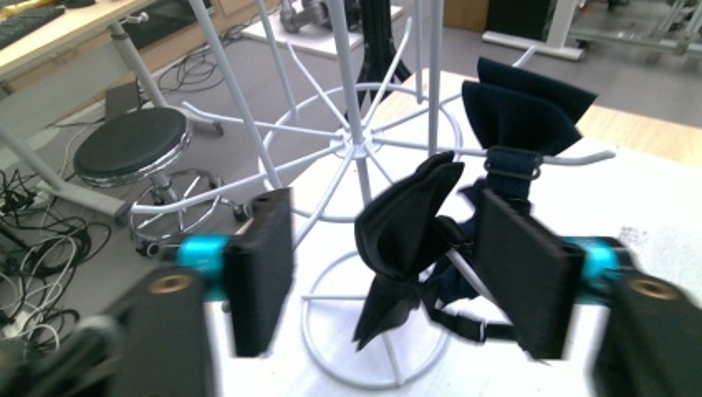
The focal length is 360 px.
Prompt: Depth reading at the point at 572,60? Roughly is fine. Reply in plain English.
Response: The camera is 1.7m from the point at 572,60.

Prompt: Distance from the point at 641,209 to the point at 484,47? Roughly is fine. Reply in plain English.
Response: 1.9m or so.

Prompt: What's the distance to the point at 484,47 from the camera position? Roughly is fine. Reply in plain English.
Response: About 2.0m from the camera.

Prompt: Is the distance from the camera to the point at 641,209 greater than the distance to the point at 656,113?
Response: No.

Prompt: The point at 497,28 is less than 1m from camera, true?
Response: No.

Prompt: Relative to the camera, is the point at 60,138 farther off than the point at 28,212?
Response: Yes.

